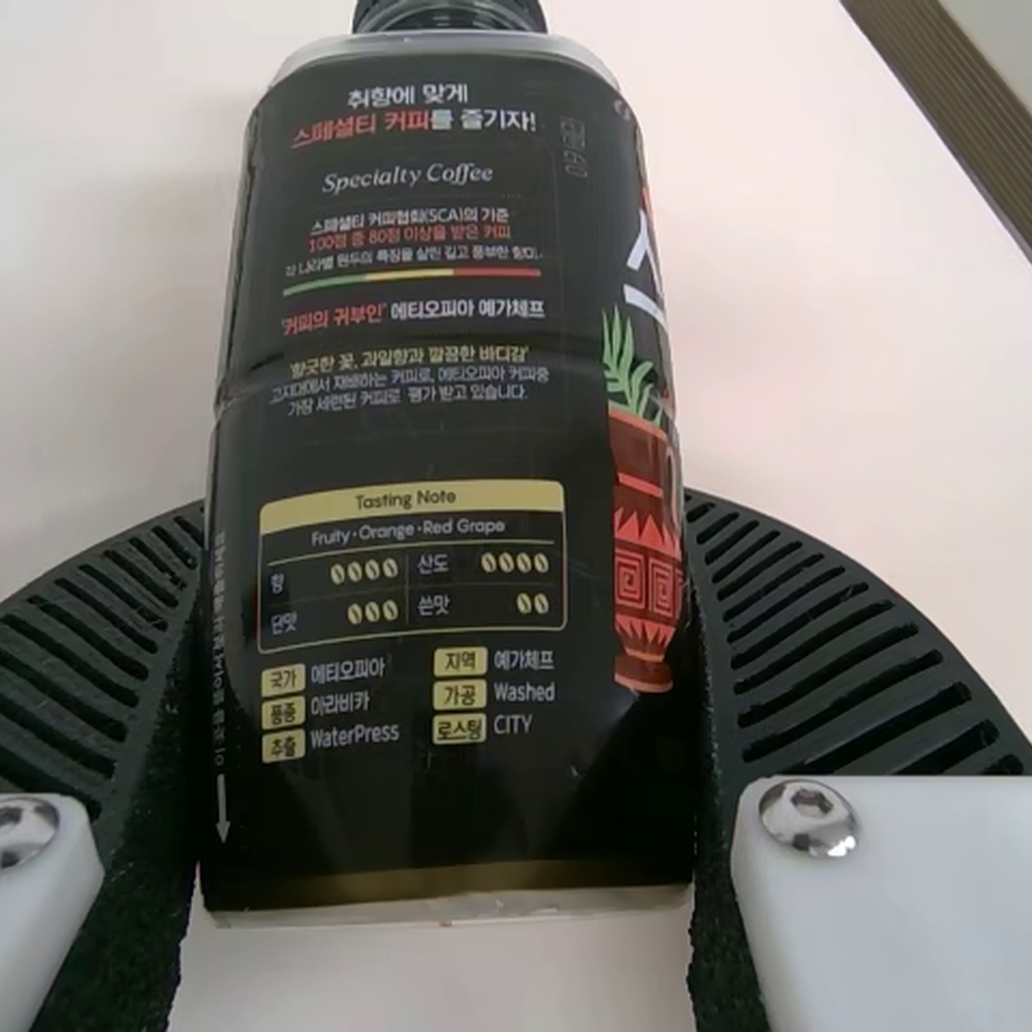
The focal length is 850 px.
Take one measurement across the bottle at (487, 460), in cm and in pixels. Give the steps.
Actual span ≈ 5.4 cm
Edge pixels: (213, 460), (678, 460)
Span in pixels = 678 - 213 = 465 px
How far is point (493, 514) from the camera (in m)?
0.088
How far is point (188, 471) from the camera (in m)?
0.171
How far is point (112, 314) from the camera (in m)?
0.183
